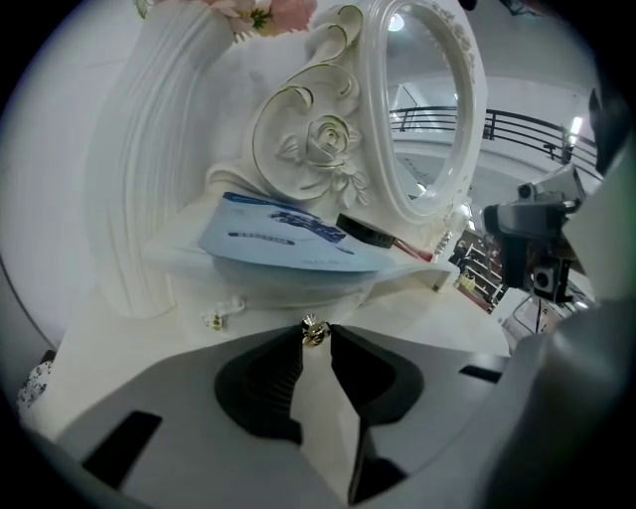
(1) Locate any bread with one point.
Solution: Bread not found.
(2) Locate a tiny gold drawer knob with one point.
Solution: (316,331)
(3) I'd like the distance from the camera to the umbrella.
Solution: No umbrella in this image.
